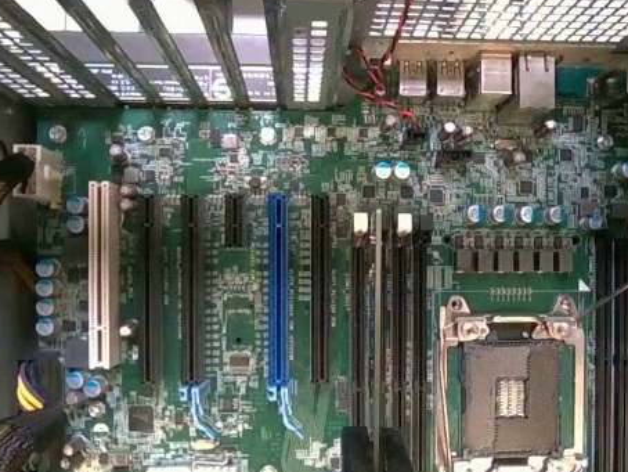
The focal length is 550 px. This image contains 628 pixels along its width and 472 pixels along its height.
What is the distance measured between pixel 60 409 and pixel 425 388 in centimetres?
16.3

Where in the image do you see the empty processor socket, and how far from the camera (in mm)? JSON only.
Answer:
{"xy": [509, 388], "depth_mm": 264}

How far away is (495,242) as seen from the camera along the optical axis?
0.27 meters

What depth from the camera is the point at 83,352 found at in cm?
25.6

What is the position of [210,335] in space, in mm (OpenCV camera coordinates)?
(-50, 49, 264)

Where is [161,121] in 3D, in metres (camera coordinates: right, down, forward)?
(-0.074, -0.055, 0.270)

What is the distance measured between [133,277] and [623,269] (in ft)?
0.80

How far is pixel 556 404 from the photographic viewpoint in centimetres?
26.3

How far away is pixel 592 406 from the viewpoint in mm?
267

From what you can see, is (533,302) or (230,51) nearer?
(230,51)

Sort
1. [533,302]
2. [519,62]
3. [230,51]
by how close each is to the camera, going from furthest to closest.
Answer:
[533,302] → [519,62] → [230,51]

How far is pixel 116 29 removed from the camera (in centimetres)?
18.9

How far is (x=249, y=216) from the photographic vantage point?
268 millimetres

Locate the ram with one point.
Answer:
[376, 341]

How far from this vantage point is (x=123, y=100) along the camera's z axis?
26.2 centimetres

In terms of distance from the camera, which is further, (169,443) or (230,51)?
(169,443)

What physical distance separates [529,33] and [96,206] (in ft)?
0.67

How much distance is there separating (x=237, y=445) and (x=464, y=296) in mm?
133

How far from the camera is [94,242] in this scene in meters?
0.25
